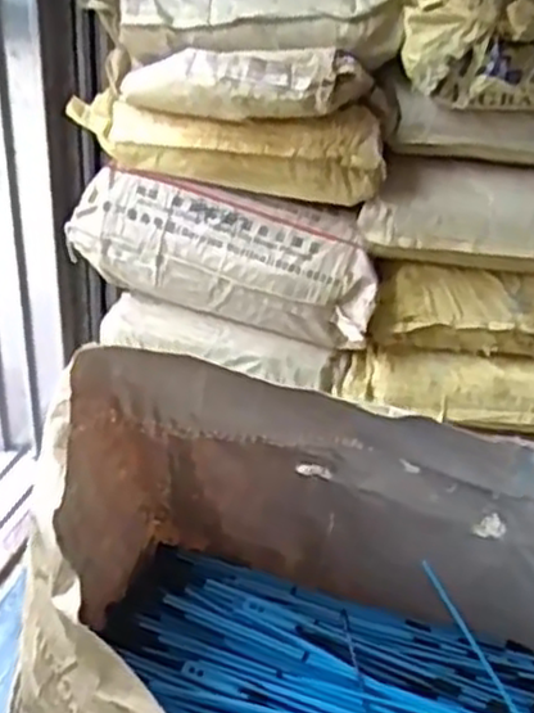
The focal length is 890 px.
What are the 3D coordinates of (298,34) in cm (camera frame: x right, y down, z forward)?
(4.2, -41.0, 118.2)

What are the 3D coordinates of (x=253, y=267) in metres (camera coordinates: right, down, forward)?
(-0.018, -0.124, 1.302)

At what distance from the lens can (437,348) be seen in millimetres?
1331

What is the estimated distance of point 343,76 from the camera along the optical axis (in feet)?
3.775

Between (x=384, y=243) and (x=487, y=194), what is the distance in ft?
0.539

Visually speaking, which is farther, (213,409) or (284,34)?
(284,34)

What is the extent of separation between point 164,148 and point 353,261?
30.4 centimetres

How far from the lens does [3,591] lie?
1.367 m

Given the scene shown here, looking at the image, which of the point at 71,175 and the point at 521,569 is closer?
the point at 521,569

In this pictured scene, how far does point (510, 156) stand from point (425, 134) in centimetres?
12.1

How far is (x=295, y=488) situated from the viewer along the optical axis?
2.163 ft

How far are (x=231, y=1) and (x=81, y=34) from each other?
21.8 centimetres

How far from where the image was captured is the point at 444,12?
1078mm

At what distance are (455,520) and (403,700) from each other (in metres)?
0.138

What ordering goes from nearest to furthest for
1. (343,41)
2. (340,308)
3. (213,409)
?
(213,409) → (343,41) → (340,308)

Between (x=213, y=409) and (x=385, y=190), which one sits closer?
(x=213, y=409)

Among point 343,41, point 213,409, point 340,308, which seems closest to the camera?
point 213,409

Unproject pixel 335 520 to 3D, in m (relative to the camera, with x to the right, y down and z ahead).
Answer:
(0.053, 0.126, 0.668)

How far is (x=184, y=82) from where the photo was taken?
1.182 m

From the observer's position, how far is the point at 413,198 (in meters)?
1.246

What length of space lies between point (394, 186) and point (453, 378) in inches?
11.67

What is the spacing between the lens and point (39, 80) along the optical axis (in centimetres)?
129.4

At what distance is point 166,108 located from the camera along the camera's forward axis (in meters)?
1.234
